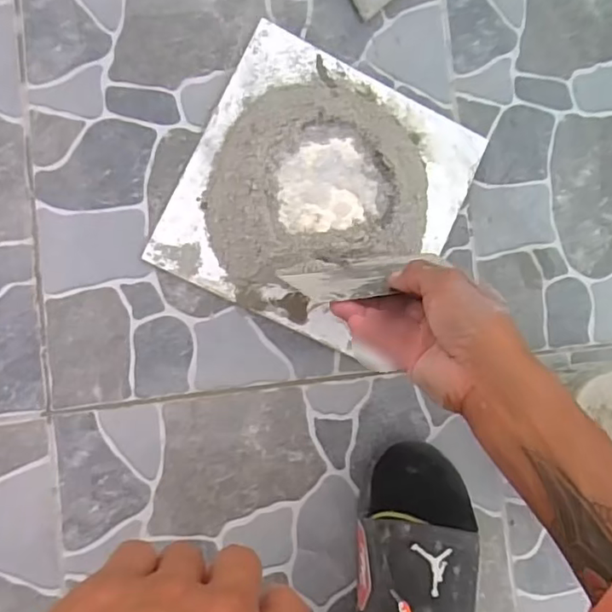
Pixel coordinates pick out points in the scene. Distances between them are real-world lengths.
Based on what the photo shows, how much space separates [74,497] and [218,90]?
381 millimetres

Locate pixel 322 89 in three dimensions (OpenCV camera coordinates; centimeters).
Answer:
(1.5, -20.1, 52.4)

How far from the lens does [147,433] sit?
49.2 centimetres

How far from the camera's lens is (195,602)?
18.3 cm

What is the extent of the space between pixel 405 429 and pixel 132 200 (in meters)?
0.328

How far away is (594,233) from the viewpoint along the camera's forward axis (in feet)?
1.880

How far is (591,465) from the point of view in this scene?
302 millimetres

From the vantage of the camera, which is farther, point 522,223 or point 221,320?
point 522,223

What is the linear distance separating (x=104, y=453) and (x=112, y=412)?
3.5 centimetres

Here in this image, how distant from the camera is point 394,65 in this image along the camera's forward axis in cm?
55.2

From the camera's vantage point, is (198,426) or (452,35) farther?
(452,35)

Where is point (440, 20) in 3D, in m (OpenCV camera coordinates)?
(0.133, -0.284, 0.559)

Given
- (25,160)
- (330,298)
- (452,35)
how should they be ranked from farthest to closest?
(452,35) > (25,160) > (330,298)

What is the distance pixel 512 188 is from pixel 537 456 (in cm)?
31.9

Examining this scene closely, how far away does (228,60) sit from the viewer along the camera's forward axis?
0.523 meters

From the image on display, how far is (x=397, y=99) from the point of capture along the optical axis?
0.539 m

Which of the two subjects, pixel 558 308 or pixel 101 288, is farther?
pixel 558 308

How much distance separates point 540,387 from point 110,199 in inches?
15.11

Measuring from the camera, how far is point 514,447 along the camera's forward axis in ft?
1.063

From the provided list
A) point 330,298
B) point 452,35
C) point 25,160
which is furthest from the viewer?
point 452,35

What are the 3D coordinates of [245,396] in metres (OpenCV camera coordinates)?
(-0.055, 0.082, 0.507)

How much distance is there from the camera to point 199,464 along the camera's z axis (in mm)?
497

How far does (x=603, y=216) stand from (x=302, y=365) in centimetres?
34.6
